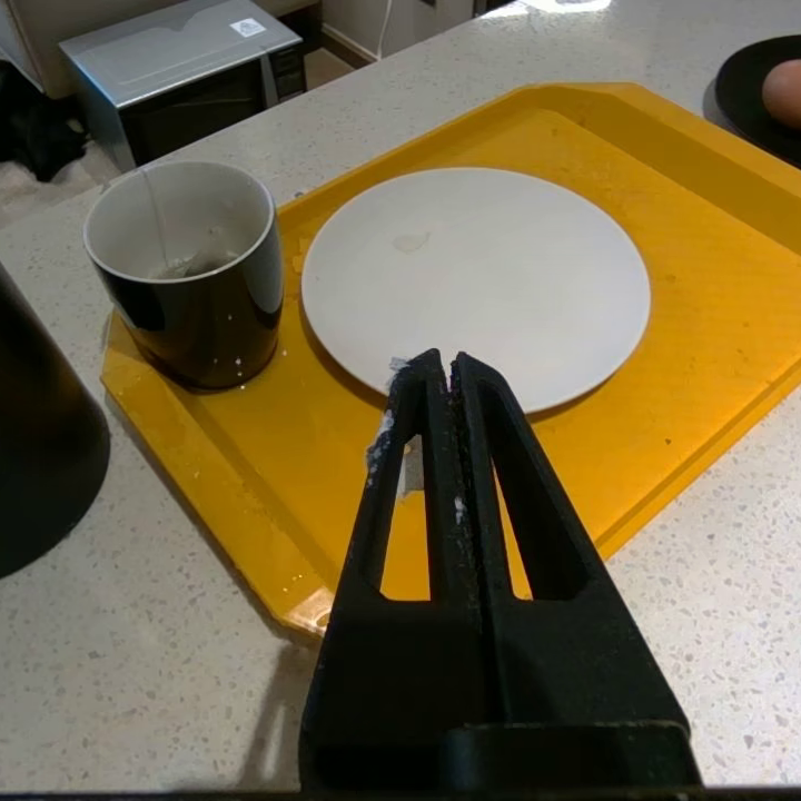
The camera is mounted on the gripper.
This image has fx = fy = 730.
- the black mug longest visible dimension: 11.5cm
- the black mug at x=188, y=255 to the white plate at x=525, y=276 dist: 19.9cm
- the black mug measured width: 8.2cm
